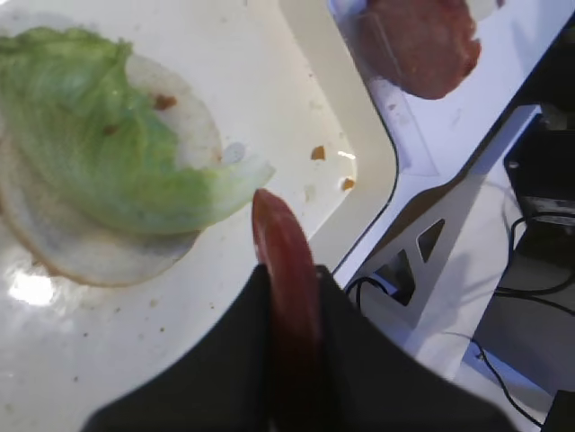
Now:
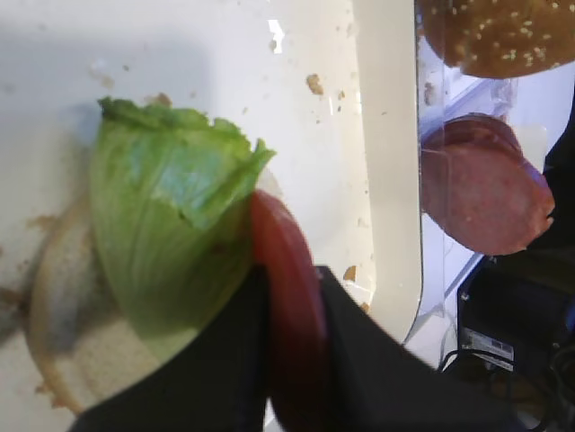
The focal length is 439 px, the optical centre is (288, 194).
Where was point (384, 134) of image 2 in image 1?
[299, 14]
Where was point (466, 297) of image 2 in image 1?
[515, 165]
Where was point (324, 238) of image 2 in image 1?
[273, 124]
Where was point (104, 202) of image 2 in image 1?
[5, 111]
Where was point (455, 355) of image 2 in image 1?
[523, 225]
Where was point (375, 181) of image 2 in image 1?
[313, 62]
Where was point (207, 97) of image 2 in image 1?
[94, 24]
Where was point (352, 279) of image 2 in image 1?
[322, 158]
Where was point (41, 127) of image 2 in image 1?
out of view
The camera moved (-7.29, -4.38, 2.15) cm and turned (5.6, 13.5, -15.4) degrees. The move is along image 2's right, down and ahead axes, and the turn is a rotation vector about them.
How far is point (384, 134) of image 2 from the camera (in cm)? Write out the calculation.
Match in image 1: (299, 14)
Lens distortion: small
With the camera's turn undone = (299, 14) rotated by (-5.6, -13.5, 15.4) degrees = (238, 56)
Shift in x = 238 - 384 = -146 px
Pixels from centre = 238 - 288 = -50 px
Depth = (focal length * move right - pixels from centre * move ahead) / shift = (439 * (-7.29) - (-50) * 2.15) / (-146) = (-3200.31 - (-107.5)) / (-146) = -3092.81 / (-146) = 21.2 cm
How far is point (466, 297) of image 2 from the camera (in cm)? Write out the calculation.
Match in image 1: (515, 165)
Lens distortion: small
With the camera's turn undone = (515, 165) rotated by (-5.6, -13.5, 15.4) degrees = (392, 251)
Shift in x = 392 - 466 = -74 px
Pixels from centre = 392 - 288 = 104 px
Depth = (focal length * move right - pixels from centre * move ahead) / shift = (439 * (-7.29) - 104 * 2.15) / (-74) = (-3200.31 - 223.6) / (-74) = -3423.91 / (-74) = 46.3 cm
